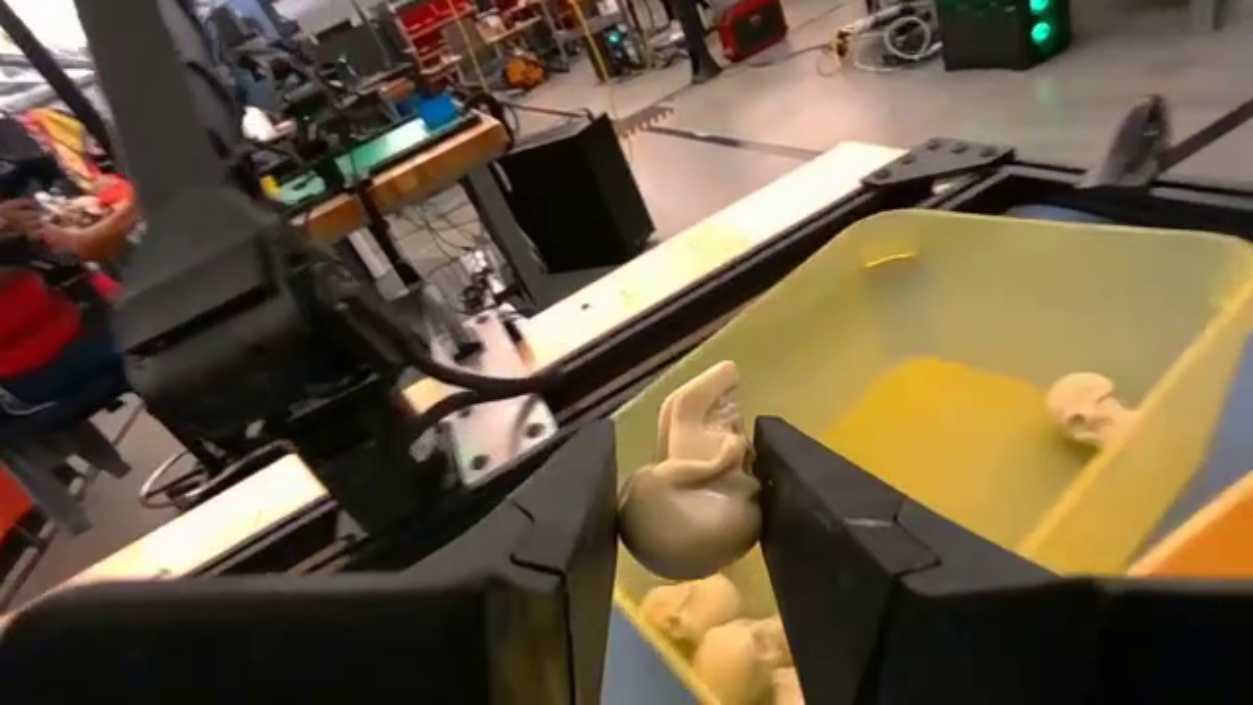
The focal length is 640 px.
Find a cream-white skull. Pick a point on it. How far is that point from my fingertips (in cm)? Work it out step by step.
Where the fingertips would meet: at (685, 459), depth ≈ 10.9 cm
Cream-white skull: at (1089, 412), depth ≈ 20.4 cm
Forward = object depth - fingertip depth = 20.4 - 10.9 = 9.5 cm
Right of the fingertips ≈ 14.1 cm
Down from the fingertips ≈ 0.1 cm
Distance = sqrt(forward^2 + right^2 + down^2) = sqrt(9.5^2 + 14.1^2 + 0.1^2) = 17.0 cm
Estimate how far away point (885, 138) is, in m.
2.52
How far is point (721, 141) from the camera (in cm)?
320.0
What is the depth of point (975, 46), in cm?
270.7
